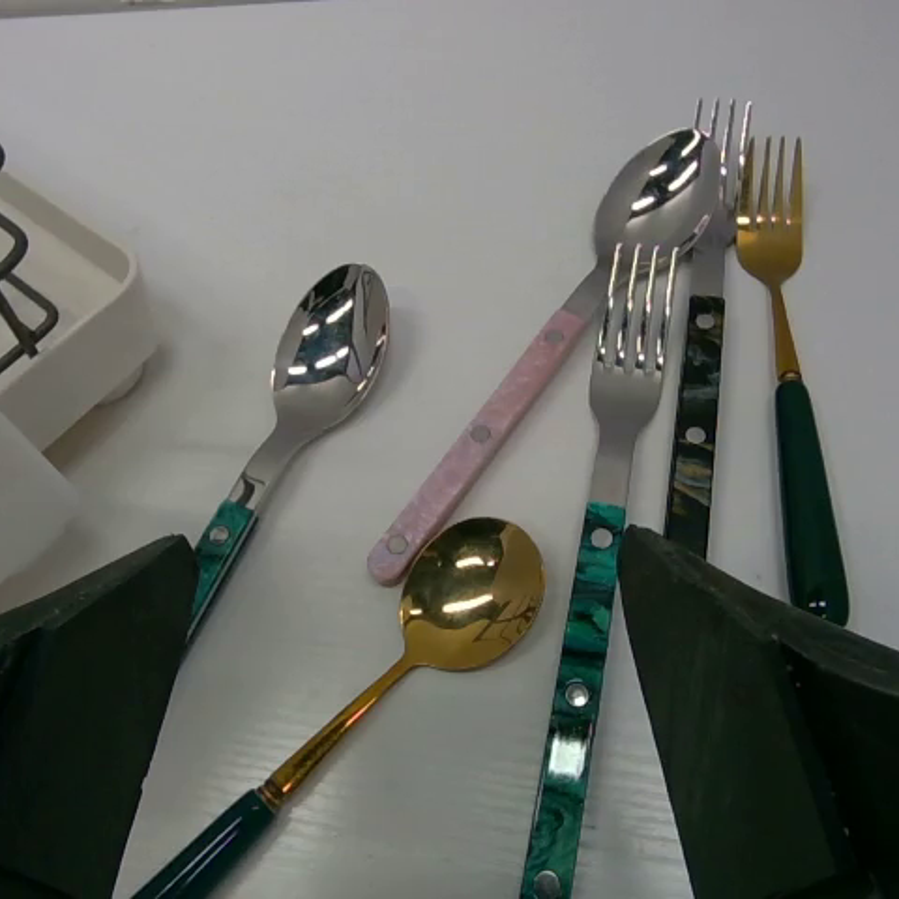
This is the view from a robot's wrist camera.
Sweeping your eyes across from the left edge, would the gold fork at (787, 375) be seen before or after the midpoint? after
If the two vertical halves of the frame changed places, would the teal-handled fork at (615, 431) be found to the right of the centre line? no
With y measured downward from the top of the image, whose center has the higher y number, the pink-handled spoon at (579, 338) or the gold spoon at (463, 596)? the gold spoon
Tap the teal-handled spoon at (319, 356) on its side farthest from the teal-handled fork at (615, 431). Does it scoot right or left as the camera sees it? right
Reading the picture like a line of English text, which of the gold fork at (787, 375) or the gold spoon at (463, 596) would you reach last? the gold fork
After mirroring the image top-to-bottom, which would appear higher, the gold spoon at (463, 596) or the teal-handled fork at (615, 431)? the gold spoon
